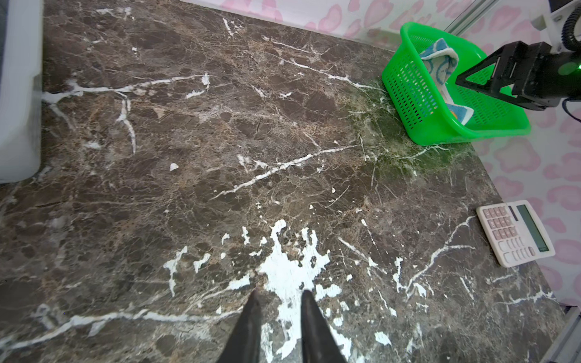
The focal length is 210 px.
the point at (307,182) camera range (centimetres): 32
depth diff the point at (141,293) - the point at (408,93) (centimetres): -26
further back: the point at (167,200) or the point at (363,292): point at (363,292)
